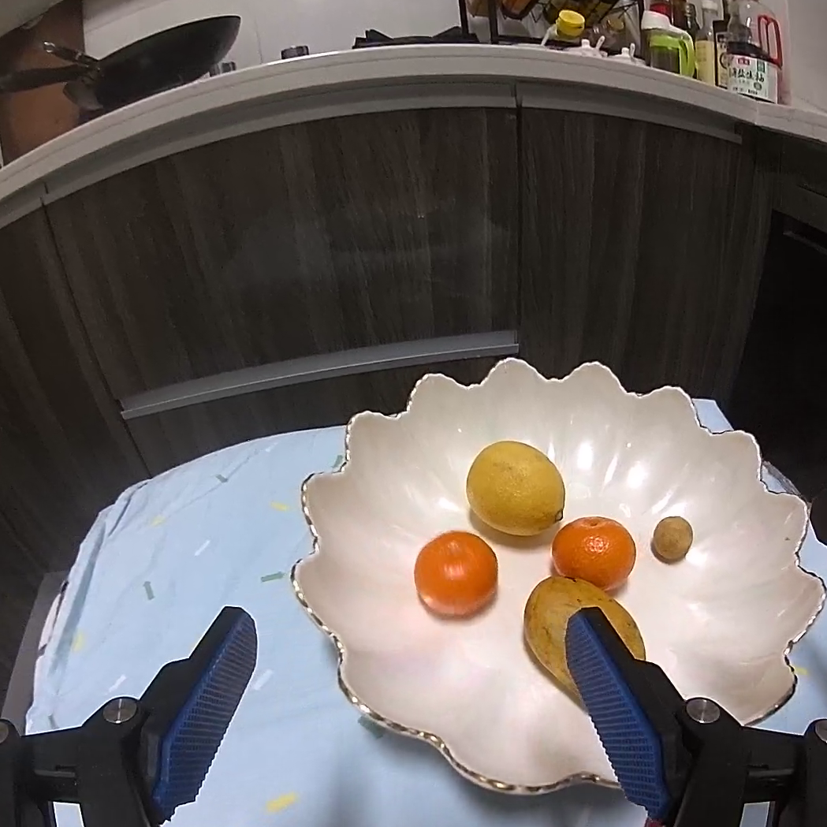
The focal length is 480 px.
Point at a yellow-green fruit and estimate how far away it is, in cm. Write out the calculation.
Position in the image: (515, 488)
Edge pixels: (468, 473), (563, 504)
Apparent size = √((563 − 468)² + (504 − 473)²) = 100 px
Actual size ≈ 5.8 cm
Distance from the camera = focal length × actual size ÷ apparent size = 480 × 5.8 ÷ 100 = 27.8 cm
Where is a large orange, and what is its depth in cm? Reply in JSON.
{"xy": [594, 549], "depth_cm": 24.2}
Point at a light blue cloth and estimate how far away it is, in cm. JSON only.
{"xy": [299, 780], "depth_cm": 20.1}
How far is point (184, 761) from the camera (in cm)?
6.6
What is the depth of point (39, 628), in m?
0.76
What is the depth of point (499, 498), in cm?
27.0
